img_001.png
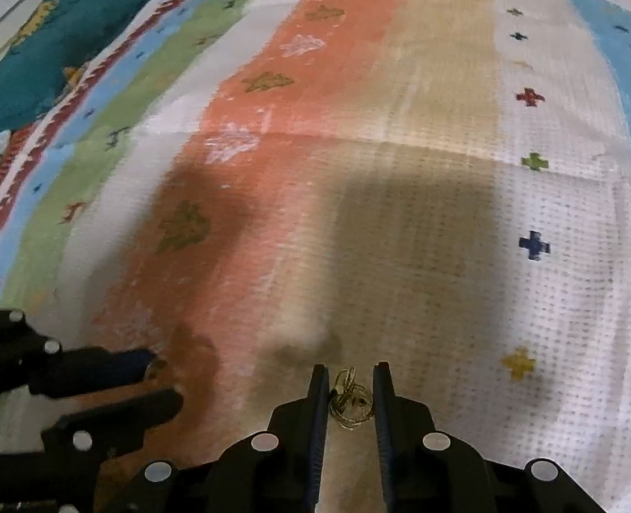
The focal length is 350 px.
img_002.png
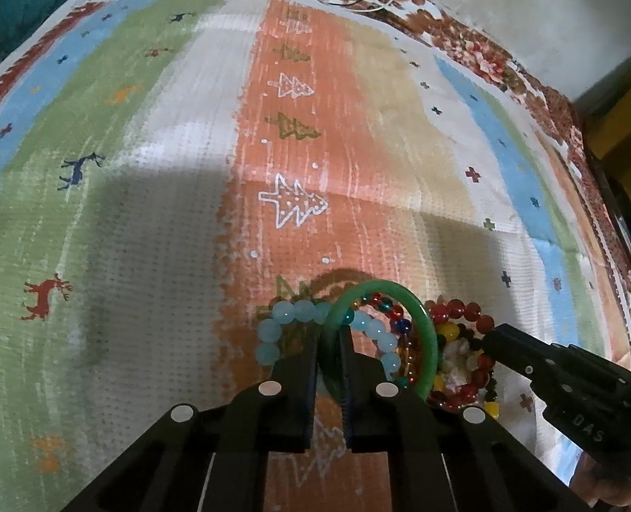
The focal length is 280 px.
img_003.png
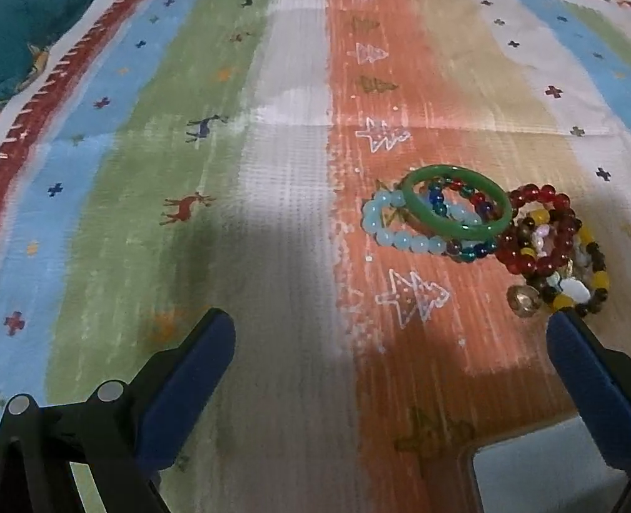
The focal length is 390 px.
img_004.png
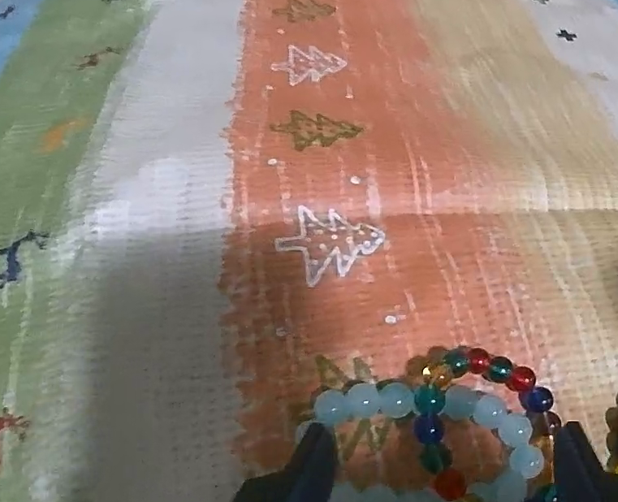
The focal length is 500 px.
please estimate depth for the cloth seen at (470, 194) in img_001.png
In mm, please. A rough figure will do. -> 164
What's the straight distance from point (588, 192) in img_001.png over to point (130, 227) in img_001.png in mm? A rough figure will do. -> 282
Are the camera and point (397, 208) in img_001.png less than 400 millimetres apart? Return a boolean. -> True
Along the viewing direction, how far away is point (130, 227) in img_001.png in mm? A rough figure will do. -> 215
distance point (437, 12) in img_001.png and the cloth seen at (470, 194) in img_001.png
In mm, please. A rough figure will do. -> 234
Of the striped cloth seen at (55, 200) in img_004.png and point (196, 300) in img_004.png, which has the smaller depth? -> point (196, 300) in img_004.png
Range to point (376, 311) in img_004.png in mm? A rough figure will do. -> 179
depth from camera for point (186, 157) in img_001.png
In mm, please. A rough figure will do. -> 232
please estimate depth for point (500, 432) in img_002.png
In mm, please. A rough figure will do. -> 50
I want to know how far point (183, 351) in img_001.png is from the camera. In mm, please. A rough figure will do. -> 164
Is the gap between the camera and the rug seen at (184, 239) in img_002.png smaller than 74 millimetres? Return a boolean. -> False
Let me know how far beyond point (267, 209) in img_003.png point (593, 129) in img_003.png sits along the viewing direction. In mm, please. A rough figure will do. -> 37
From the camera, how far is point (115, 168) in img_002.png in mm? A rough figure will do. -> 134
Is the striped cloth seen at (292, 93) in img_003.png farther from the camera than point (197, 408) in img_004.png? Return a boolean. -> True
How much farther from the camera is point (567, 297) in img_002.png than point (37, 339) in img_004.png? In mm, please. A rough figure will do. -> 83
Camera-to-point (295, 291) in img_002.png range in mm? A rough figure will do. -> 145
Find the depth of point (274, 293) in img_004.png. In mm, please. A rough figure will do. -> 185
